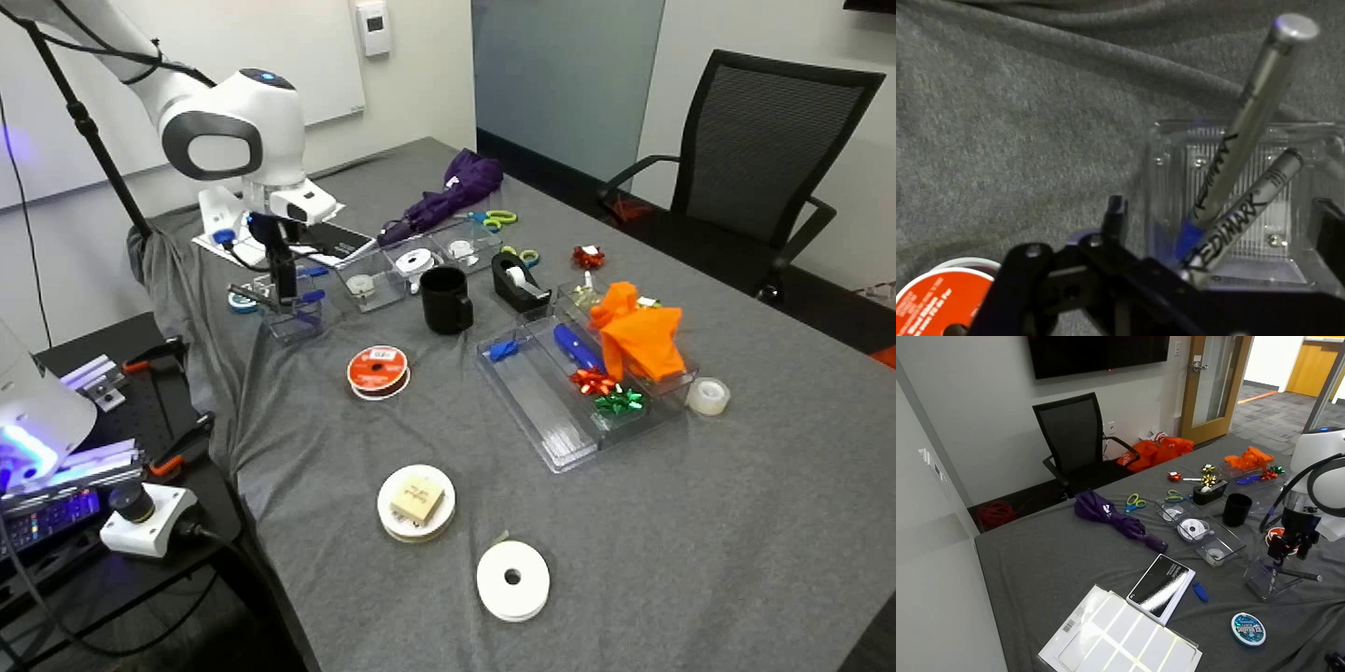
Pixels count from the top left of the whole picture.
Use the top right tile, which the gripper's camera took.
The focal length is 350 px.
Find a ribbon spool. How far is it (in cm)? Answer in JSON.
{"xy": [932, 305], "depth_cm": 24.9}
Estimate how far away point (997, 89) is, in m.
0.247
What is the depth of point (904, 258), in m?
0.259
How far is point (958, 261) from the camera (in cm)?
25.9
